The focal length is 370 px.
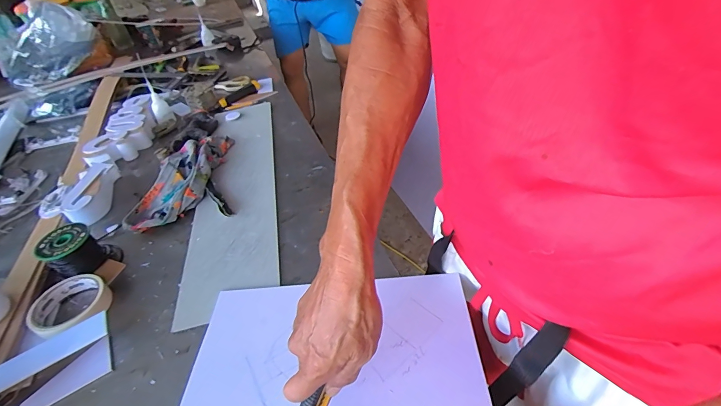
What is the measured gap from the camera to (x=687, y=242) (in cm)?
20.6

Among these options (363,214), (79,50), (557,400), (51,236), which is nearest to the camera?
(363,214)

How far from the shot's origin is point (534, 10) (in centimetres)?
16.2

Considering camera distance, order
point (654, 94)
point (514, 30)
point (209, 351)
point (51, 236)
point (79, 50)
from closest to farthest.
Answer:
point (654, 94), point (514, 30), point (209, 351), point (51, 236), point (79, 50)

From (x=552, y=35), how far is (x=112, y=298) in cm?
58.6

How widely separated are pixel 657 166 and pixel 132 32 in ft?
6.130

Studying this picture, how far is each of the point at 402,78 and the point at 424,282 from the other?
0.251 meters

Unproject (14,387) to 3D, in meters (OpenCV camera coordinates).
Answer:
(-0.395, 0.210, 0.425)

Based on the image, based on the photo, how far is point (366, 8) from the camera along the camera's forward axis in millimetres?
327

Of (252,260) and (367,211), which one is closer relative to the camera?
(367,211)

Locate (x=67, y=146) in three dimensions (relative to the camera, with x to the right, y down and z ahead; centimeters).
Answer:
(-68.8, -13.3, 87.5)

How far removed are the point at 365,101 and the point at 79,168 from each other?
715 mm

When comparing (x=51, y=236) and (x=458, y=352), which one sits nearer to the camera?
(x=458, y=352)

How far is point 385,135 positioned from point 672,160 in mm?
204

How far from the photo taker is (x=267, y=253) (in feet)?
1.772

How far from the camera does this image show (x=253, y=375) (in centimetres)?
40.6

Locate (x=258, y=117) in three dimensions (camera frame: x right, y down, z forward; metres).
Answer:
(-0.239, -0.202, 0.877)

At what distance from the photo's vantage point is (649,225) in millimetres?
211

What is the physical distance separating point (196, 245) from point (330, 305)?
35.4 centimetres

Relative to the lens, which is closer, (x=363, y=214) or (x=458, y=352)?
(x=363, y=214)

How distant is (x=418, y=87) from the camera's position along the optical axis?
0.337 m

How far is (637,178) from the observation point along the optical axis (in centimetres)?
17.9

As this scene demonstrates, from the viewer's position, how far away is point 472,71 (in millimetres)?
196
